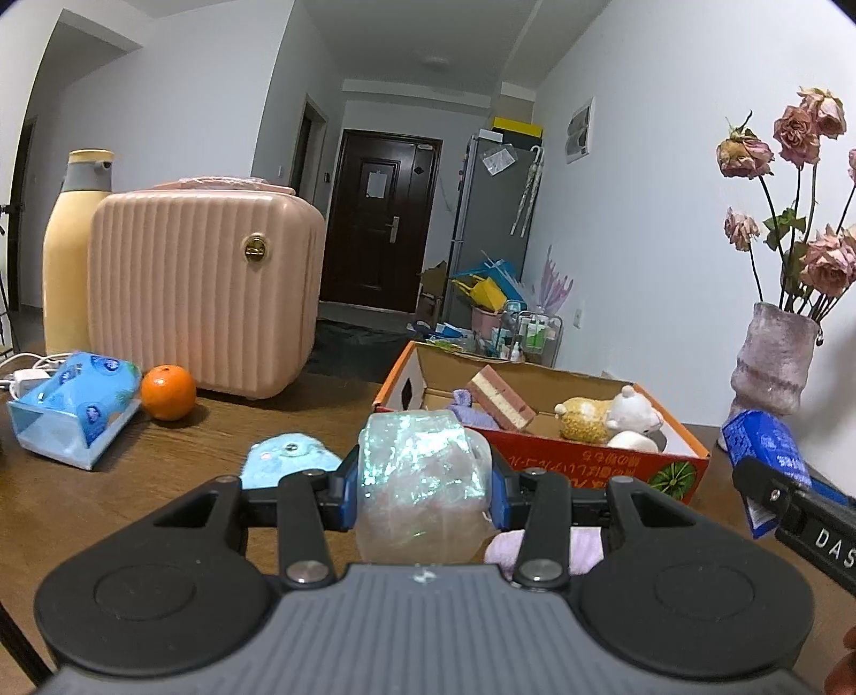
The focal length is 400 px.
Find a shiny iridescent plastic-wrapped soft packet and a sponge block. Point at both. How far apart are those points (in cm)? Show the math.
Shiny iridescent plastic-wrapped soft packet: at (422, 471), depth ≈ 11.8 cm
Sponge block: at (500, 399), depth ≈ 38.4 cm
Gap across the image ≈ 7.4 cm
Depth gap = 38.4 − 11.8 = 26.6 cm
Distance = √(gap across the image² + depth gap²) = √(7.4² + 26.6²) = 27.6 cm
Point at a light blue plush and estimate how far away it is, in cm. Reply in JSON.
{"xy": [289, 459], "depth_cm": 28.6}
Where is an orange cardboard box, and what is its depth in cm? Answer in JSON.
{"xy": [588, 465], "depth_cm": 31.8}
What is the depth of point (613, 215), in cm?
151.1
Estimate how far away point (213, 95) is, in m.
2.053
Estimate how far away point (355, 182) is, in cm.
436.1
